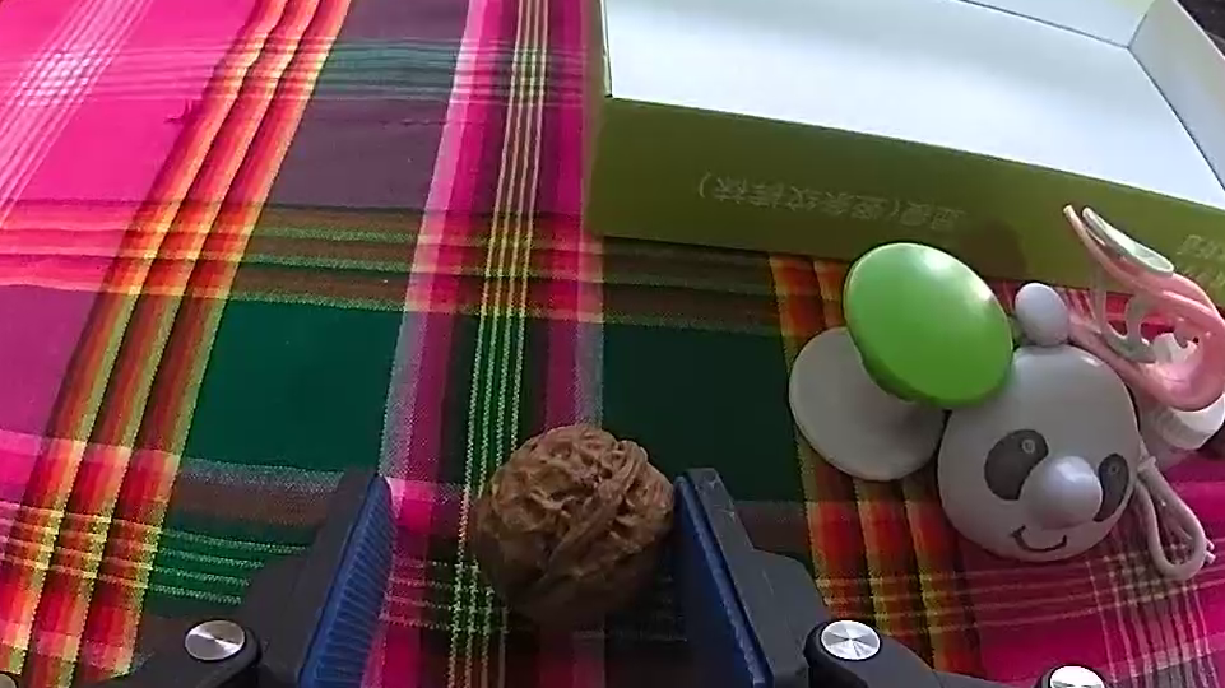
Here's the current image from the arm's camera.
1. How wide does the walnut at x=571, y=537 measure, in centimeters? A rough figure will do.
3
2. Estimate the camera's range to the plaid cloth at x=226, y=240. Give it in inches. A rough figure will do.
6
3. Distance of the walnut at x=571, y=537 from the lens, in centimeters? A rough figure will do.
10
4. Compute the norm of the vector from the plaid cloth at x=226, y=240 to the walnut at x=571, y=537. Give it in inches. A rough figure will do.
4
